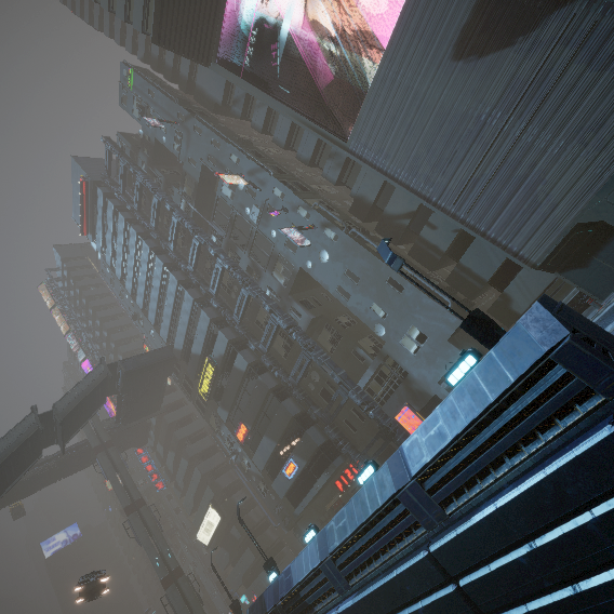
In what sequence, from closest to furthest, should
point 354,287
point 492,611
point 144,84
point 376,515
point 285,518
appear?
point 492,611 → point 376,515 → point 354,287 → point 285,518 → point 144,84

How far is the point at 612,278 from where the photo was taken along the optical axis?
46.9 ft

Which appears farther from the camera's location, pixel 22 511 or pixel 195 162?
pixel 22 511

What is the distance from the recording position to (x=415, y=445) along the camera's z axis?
9591 millimetres

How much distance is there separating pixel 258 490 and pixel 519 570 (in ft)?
109

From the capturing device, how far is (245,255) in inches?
1244

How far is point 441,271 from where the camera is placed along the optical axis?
29187mm

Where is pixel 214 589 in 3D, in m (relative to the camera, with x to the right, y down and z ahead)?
(-15.90, 48.83, 60.09)

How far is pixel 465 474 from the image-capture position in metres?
8.28

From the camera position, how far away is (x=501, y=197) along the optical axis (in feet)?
51.6

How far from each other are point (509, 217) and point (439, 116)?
6055 millimetres

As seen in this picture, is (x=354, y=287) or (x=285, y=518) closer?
(x=354, y=287)

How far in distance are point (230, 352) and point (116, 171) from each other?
31.5m

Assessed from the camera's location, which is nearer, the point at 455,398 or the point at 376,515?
the point at 455,398

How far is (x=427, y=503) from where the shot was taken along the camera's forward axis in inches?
362

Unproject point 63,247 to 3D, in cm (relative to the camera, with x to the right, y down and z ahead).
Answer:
(-4871, -1201, 7074)

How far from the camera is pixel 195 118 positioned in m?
32.2

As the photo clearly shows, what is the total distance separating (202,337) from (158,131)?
22317mm

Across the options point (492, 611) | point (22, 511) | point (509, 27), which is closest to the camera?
point (492, 611)

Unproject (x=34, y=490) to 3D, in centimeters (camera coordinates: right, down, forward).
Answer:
(-3417, 2298, 4432)

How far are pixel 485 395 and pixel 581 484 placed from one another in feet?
7.27

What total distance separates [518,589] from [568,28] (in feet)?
61.1

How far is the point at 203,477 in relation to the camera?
47.3 metres
